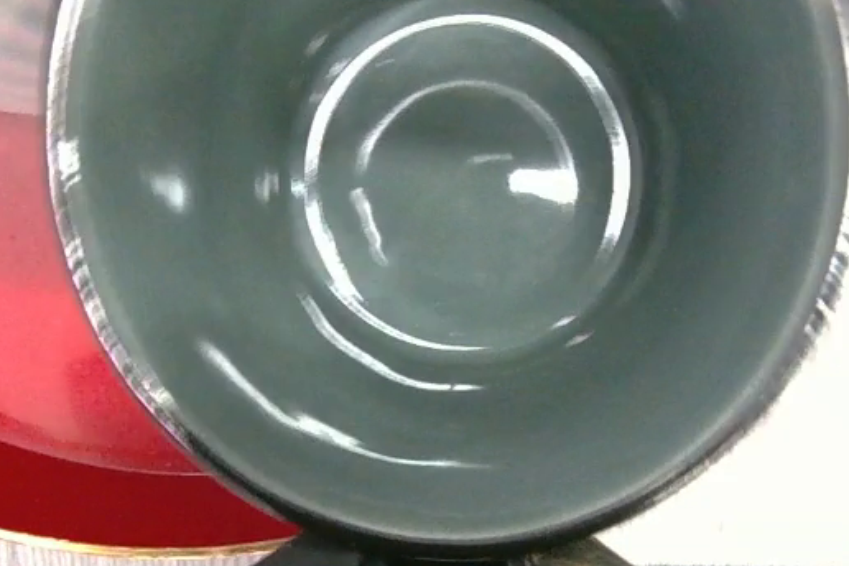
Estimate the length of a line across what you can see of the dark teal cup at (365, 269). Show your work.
Real size ~ 9.0 cm
Opposite edges: (71, 269), (839, 269)
Size in pixels = 839 - 71 = 768 px
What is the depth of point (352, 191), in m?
0.132
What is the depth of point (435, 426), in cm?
11.0
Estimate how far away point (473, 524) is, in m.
0.090
